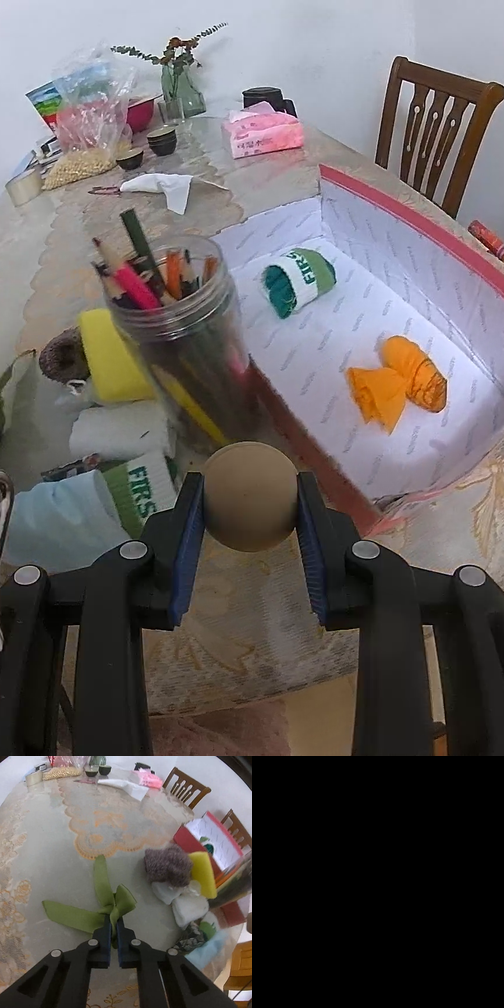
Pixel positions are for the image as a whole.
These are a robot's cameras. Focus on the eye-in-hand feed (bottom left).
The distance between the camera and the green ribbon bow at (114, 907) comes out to 4.6 inches.
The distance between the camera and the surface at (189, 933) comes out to 5.3 inches.
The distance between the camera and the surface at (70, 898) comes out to 5.5 inches.
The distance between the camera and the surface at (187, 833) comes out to 8.4 inches.
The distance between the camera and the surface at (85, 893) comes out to 5.9 inches.
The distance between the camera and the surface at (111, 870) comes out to 6.8 inches.
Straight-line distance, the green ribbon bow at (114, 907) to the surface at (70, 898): 2.5 inches.
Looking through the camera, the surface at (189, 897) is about 6.7 inches away.
